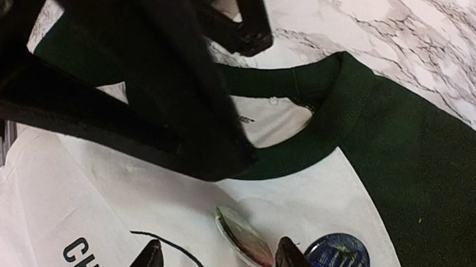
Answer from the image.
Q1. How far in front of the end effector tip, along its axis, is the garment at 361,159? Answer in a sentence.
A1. That'd be 65 millimetres.

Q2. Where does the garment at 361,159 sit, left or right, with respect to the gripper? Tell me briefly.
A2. Right for the garment at 361,159.

